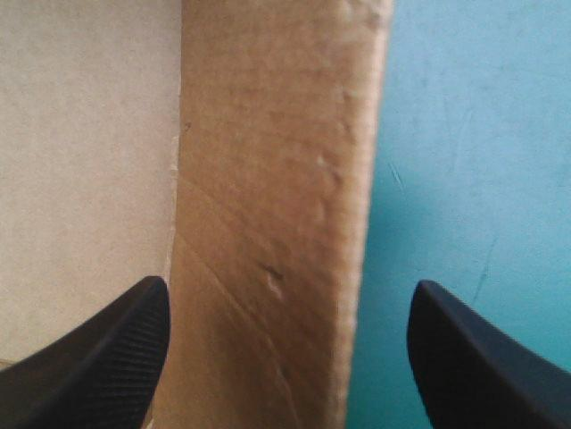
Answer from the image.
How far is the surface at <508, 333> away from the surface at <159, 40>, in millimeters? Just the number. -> 181
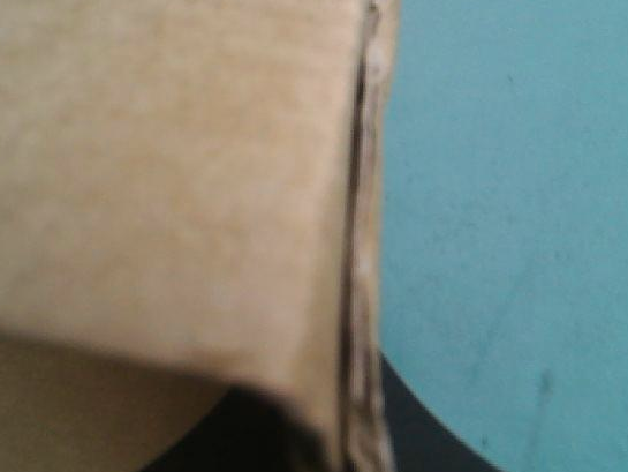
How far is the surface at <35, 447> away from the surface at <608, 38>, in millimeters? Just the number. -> 305
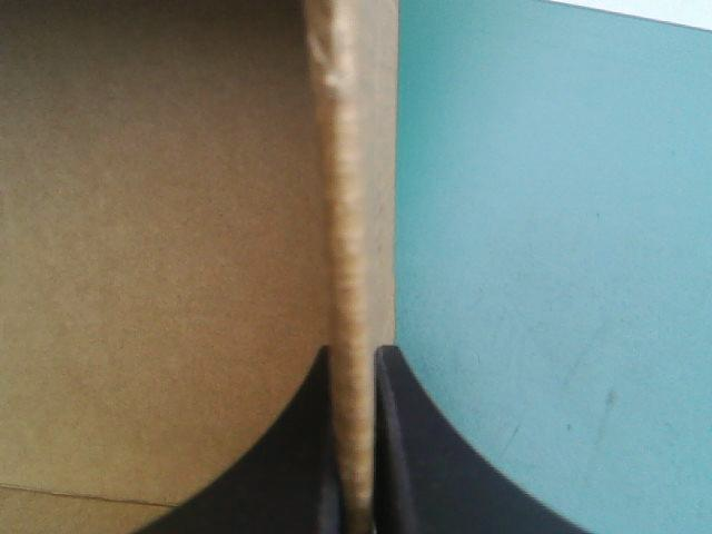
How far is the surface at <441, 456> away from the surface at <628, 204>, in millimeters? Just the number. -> 446
